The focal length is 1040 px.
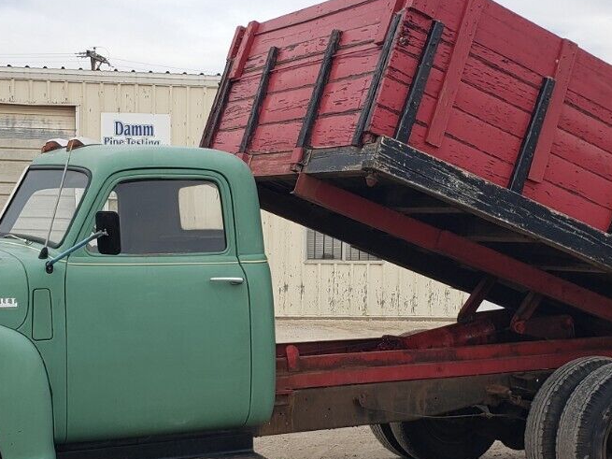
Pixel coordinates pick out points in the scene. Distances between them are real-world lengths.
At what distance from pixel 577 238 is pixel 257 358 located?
1812mm

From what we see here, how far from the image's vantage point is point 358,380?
588 centimetres

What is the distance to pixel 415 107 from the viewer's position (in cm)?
520

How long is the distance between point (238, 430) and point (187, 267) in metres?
0.91

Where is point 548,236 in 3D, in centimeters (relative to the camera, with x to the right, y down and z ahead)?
(126, 4, 546)

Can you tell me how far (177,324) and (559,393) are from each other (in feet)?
7.72

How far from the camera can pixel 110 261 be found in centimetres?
497

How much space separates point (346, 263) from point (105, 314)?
13.1 metres

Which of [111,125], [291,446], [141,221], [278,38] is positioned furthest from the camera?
[111,125]

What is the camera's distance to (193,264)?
5.16 m

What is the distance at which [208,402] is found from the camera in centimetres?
511

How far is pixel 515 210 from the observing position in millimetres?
5373

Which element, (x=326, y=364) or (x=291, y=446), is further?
(x=291, y=446)

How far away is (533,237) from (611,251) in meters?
0.51

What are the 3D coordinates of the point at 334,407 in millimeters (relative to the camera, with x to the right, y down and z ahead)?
(157, 1000, 5823)

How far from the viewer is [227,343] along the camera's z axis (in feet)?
16.9

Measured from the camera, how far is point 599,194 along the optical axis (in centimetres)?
573

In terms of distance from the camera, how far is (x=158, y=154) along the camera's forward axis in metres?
5.26

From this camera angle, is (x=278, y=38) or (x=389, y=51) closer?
(x=389, y=51)

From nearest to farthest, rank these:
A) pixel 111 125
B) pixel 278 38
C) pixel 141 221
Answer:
pixel 141 221 < pixel 278 38 < pixel 111 125

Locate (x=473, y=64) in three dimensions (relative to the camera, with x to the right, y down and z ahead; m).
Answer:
(0.86, -0.85, 5.43)

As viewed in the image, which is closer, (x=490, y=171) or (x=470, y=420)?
(x=490, y=171)

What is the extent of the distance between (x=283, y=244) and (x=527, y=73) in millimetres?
12218
